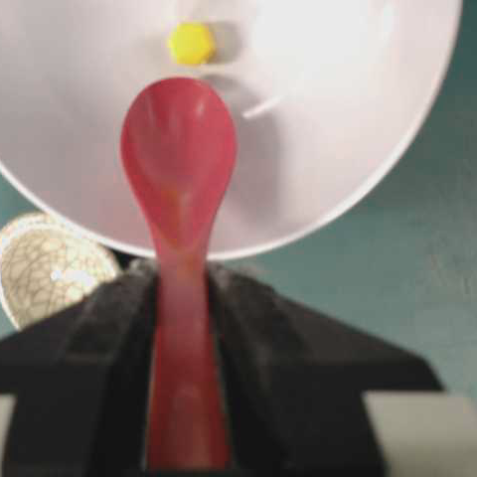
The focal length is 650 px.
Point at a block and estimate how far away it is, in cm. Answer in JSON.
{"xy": [191, 42], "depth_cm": 20.9}
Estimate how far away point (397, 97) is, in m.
0.173
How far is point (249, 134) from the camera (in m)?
0.219
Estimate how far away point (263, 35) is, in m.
0.214
